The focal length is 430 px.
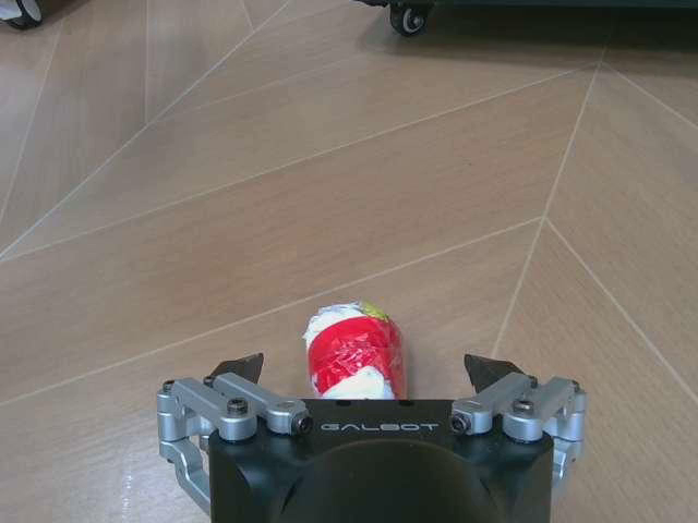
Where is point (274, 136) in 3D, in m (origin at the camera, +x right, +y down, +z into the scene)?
(-0.065, -0.120, 0.399)

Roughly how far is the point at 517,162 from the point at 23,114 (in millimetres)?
567

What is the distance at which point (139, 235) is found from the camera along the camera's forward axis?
1.154 feet

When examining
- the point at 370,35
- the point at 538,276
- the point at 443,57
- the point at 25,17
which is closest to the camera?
the point at 538,276

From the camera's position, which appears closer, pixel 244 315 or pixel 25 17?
pixel 244 315

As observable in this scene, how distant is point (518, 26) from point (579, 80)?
0.356 ft

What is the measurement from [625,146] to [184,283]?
0.34 meters

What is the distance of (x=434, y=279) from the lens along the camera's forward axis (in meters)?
0.28

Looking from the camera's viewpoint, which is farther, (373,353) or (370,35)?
(370,35)

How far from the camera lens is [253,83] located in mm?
463

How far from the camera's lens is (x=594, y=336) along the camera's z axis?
23.6 centimetres

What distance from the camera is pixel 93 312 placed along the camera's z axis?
312mm

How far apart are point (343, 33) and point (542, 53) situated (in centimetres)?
22.2

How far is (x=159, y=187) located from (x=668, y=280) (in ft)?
1.27

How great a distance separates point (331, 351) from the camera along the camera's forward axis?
0.643ft

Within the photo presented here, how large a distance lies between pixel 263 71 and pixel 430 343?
37.3 cm

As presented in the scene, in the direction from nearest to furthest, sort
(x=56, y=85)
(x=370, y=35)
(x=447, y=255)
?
(x=447, y=255), (x=370, y=35), (x=56, y=85)

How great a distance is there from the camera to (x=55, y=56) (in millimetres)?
607

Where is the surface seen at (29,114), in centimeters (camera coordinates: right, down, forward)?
(-38.0, -18.2, 51.5)

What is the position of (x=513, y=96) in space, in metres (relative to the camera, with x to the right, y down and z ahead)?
(0.148, -0.147, 0.371)

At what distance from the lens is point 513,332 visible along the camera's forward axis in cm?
24.6

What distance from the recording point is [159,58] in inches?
21.38

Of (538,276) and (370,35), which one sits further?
(370,35)
